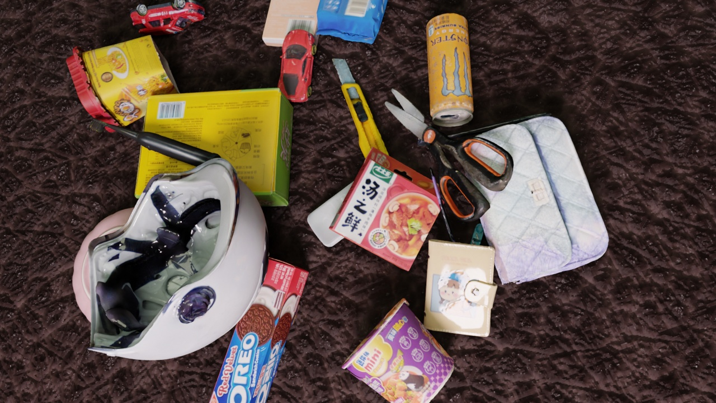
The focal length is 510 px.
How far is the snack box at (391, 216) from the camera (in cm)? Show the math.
Edge pixels: (412, 169), (368, 251)
True size across the line of sight: about 12.1 cm
Size in the image = sqrt((412 - 368)^2 + (251 - 169)^2) = 93 px
Distance = focal length * true size / size in the image = 510 * 12.1 / 93 = 66.4 cm
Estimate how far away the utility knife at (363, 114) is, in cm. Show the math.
Edge pixels: (334, 58), (372, 148)
True size across the line of sight: about 13.9 cm
Size in the image = sqrt((372 - 334)^2 + (148 - 58)^2) = 98 px
Distance = focal length * true size / size in the image = 510 * 13.9 / 98 = 72.3 cm
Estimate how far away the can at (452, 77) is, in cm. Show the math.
Edge pixels: (444, 13), (452, 127)
True size across the line of sight: about 15.7 cm
Size in the image = sqrt((452 - 444)^2 + (127 - 13)^2) = 114 px
Distance = focal length * true size / size in the image = 510 * 15.7 / 114 = 70.2 cm
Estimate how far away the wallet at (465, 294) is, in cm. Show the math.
Edge pixels: (460, 243), (460, 334)
True size across the line of sight: about 11.3 cm
Size in the image = 334 - 243 = 91 px
Distance = focal length * true size / size in the image = 510 * 11.3 / 91 = 63.3 cm
